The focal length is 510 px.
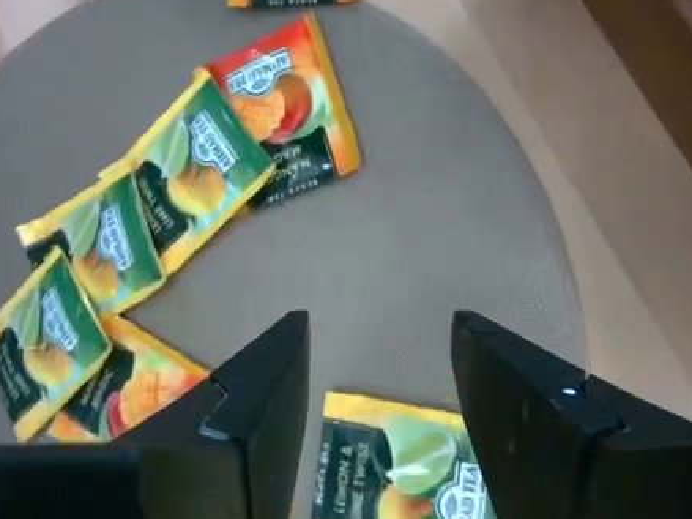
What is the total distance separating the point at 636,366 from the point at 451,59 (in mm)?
138

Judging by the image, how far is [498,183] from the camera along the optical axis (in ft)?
0.66

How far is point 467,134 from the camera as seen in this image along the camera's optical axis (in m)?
0.21

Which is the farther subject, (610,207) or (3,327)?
(3,327)

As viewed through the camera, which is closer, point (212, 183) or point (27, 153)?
point (212, 183)

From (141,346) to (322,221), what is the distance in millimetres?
103

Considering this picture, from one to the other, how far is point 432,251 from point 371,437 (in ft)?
0.25

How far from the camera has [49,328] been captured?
0.25 meters

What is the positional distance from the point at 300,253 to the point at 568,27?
140 millimetres

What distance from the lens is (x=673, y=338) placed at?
17.8 centimetres

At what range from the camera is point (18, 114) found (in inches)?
10.97

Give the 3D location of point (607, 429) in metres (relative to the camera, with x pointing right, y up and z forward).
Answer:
(0.031, -0.020, 0.061)

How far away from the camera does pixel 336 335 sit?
213mm

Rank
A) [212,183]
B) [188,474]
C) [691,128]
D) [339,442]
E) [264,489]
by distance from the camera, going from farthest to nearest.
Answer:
[212,183], [339,442], [691,128], [264,489], [188,474]

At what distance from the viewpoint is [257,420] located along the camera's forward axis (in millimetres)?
63

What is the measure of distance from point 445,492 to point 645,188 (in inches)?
5.26

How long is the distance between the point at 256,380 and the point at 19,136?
27.5 cm

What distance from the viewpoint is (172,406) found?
6.6 centimetres

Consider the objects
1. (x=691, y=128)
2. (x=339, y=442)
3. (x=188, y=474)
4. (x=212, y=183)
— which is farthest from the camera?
(x=212, y=183)

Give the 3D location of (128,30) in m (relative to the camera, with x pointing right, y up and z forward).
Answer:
(-0.113, 0.118, 0.262)

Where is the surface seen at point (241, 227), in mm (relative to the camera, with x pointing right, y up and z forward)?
(-47, 14, 231)

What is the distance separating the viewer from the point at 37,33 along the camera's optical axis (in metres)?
0.28

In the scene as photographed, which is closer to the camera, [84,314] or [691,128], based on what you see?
[691,128]
